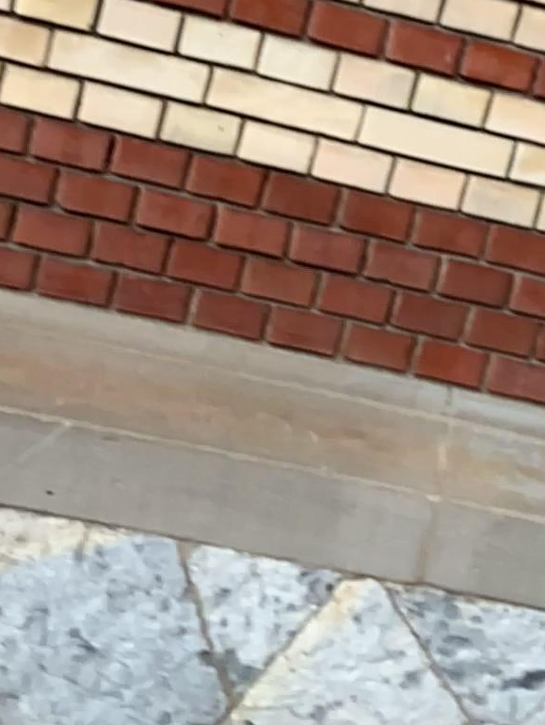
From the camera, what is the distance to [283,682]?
251 centimetres

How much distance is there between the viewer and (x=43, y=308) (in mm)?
2372

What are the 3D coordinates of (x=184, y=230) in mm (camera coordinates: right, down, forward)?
(-139, -207, 2357)

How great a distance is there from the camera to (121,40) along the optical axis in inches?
88.2

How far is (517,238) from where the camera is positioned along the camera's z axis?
2.40 meters

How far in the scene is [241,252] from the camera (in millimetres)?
2378

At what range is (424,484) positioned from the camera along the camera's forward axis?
2448mm

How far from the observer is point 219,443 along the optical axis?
7.85 feet

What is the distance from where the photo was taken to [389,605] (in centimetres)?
248

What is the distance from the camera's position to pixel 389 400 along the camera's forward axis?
8.06ft
